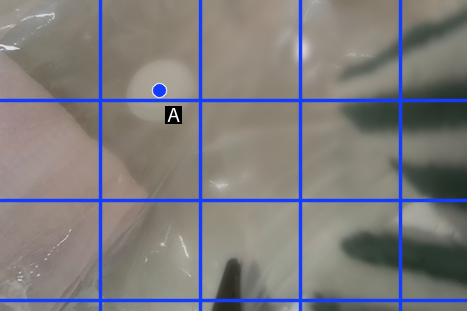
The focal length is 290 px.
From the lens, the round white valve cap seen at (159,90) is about 26.6 centimeters away.
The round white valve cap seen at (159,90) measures 6.4 centimeters across.
